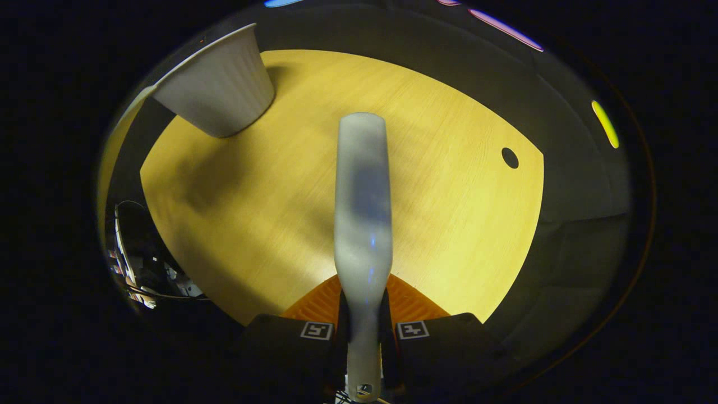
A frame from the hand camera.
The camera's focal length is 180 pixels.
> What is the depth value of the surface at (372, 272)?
about 9.1 cm
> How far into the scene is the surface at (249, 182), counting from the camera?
about 20.9 cm
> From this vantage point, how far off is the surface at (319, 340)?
about 5.4 cm
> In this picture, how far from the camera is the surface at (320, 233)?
about 19.8 cm
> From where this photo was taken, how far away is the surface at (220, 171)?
about 21.2 cm
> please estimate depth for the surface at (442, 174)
about 20.9 cm
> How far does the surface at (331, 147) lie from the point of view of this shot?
about 21.6 cm
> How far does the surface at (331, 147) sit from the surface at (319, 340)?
about 22.1 cm
